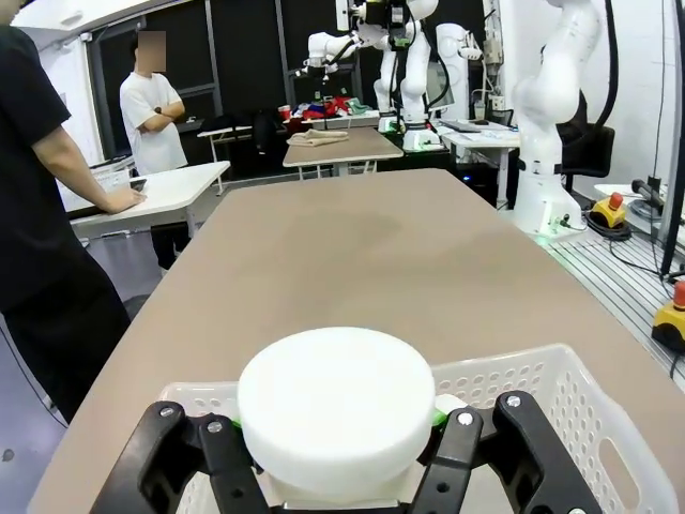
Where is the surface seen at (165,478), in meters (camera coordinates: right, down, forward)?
(-0.048, 0.059, 0.087)

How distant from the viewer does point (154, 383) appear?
1.144 feet

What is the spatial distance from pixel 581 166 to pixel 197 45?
14.429 feet

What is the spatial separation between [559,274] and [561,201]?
1.579 ft

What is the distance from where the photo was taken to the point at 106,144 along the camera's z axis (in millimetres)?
4469

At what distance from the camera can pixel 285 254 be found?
60.8 centimetres

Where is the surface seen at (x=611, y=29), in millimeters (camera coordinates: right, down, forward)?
(607, -525, 595)

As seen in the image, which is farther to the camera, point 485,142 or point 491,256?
point 485,142

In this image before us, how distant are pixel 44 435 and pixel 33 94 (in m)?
1.56

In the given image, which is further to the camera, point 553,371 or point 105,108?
point 105,108

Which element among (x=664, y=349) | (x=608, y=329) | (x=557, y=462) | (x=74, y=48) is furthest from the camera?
(x=74, y=48)

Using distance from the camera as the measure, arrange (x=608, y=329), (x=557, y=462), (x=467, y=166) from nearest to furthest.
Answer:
(x=557, y=462) < (x=608, y=329) < (x=467, y=166)

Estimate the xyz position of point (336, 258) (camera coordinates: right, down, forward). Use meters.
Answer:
(-0.006, -0.008, 0.581)

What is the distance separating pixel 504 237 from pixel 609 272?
35.2 centimetres

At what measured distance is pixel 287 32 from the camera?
4.09m

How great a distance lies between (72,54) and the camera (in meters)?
3.71

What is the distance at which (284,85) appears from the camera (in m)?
4.41

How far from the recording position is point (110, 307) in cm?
95.6

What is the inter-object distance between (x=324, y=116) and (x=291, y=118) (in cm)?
41.0

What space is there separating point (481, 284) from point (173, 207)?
33.57 inches

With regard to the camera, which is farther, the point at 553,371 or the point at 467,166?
the point at 467,166

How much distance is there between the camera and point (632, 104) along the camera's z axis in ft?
7.58

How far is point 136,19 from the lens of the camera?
379.0 centimetres
